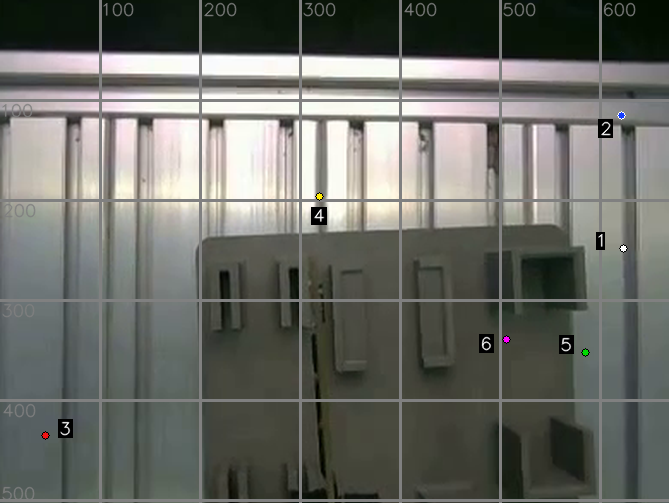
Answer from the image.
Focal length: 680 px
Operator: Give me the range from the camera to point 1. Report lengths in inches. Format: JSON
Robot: {"answer_in": 15.9}
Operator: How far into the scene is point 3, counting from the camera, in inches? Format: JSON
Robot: {"answer_in": 14.3}
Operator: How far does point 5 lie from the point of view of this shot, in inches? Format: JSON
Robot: {"answer_in": 15.6}
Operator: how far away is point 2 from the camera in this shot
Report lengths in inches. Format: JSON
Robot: {"answer_in": 16.0}
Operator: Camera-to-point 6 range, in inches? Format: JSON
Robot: {"answer_in": 15.2}
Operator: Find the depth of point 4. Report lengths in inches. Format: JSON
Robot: {"answer_in": 15.3}
